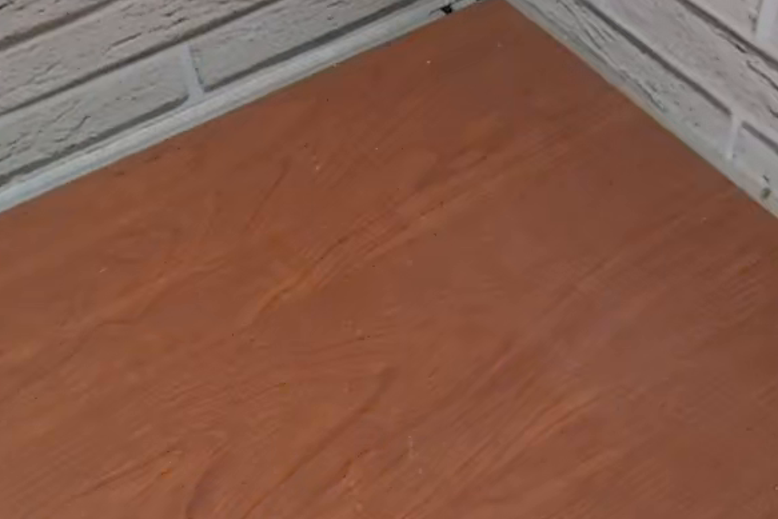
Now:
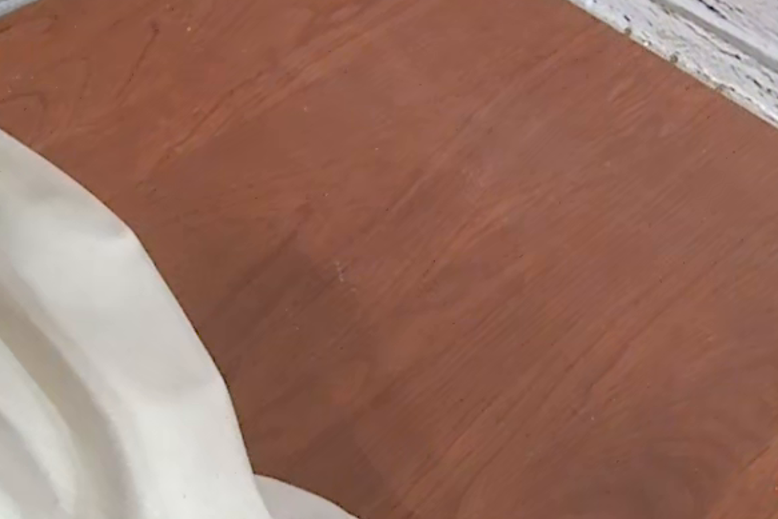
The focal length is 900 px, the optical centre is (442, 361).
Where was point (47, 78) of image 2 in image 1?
[182, 211]
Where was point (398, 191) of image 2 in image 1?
[487, 361]
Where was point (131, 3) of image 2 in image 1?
[272, 135]
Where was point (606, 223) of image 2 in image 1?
[698, 422]
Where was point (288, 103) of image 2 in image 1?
[398, 253]
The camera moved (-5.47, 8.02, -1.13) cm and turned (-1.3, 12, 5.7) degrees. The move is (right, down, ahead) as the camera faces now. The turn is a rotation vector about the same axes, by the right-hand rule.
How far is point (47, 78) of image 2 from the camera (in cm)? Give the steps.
Match in image 1: (182, 211)
Lens distortion: small, but non-square pixels can throw off triangulation
Depth by eye: about 55.0 cm
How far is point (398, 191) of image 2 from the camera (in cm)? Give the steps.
Match in image 1: (487, 361)
Lens distortion: small, but non-square pixels can throw off triangulation
Depth by eye: about 50.0 cm
